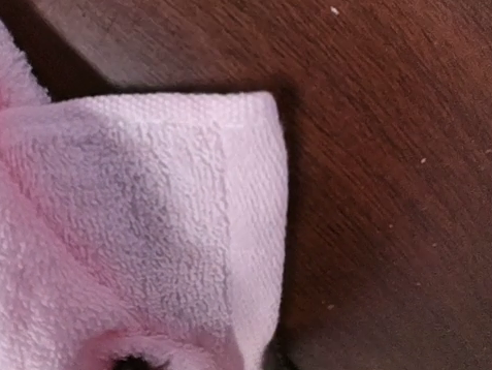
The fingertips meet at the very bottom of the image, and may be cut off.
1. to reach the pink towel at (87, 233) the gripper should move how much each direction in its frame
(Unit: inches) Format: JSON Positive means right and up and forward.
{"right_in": -1.1, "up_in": 1.7, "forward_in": 0.3}
